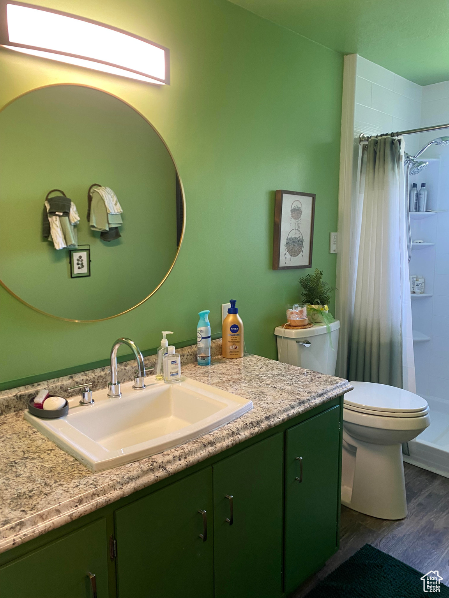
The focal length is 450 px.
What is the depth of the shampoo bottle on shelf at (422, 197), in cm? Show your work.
Opposite edges: (423, 182), (422, 211)
Physical size: about 21.0 cm
Apparent size = sqrt((423 - 422)^2 + (211 - 182)^2) = 29 px
Distance from the camera = focal length * physical size / apparent size = 450 * 21.0 / 29 = 325.9 cm
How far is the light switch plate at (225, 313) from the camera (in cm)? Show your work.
Opposite edges: (221, 304), (221, 323)
Physical size: about 8.6 cm
Apparent size = 323 - 304 = 19 px
Distance from the camera = focal length * physical size / apparent size = 450 * 8.6 / 19 = 203.7 cm
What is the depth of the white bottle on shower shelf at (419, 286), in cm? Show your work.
Opposite edges: (419, 276), (419, 294)
Physical size: about 13.3 cm
Apparent size = 294 - 276 = 18 px
Distance from the camera = focal length * physical size / apparent size = 450 * 13.3 / 18 = 332.5 cm
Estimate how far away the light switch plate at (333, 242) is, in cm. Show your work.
Opposite edges: (333, 232), (333, 253)
Physical size: about 12.5 cm
Apparent size = 253 - 232 = 21 px
Distance from the camera = focal length * physical size / apparent size = 450 * 12.5 / 21 = 267.9 cm
